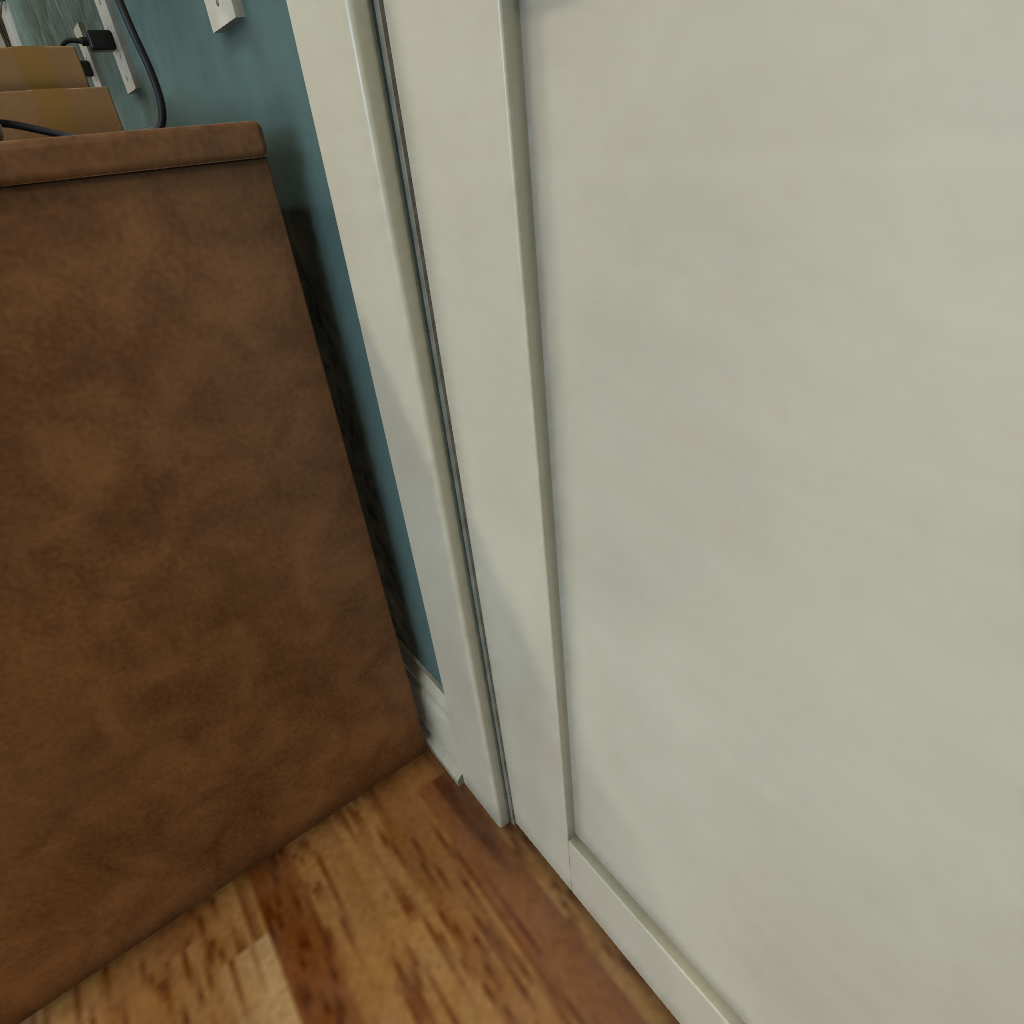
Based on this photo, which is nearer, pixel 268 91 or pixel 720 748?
pixel 720 748

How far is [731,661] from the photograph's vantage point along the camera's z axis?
1.124ft

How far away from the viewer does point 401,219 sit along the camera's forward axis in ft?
1.334

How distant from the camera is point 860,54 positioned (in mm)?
185

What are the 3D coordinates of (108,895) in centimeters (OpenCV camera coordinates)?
(-44.7, 42.5, 66.6)

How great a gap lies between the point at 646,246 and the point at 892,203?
106 mm

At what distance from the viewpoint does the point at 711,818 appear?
1.393 ft

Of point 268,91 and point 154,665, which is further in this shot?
point 154,665

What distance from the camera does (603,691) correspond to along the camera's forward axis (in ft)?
1.570

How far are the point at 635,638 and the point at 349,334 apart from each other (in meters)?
0.393

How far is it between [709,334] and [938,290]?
9.0cm

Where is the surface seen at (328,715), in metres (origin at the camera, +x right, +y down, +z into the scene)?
(-0.232, 0.257, 0.760)

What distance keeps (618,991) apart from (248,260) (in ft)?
2.640

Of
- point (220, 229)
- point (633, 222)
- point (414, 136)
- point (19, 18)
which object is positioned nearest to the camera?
point (633, 222)

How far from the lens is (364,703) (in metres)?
0.790

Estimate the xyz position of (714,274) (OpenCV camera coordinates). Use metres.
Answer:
(0.086, -0.101, 0.255)

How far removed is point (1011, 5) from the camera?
0.512ft

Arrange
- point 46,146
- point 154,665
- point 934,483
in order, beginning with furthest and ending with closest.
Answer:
point 154,665 → point 46,146 → point 934,483

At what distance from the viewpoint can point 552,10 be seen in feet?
0.880

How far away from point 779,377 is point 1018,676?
141 mm

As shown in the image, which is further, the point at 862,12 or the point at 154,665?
the point at 154,665

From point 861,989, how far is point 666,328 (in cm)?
41.0

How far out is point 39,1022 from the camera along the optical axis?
0.660 metres
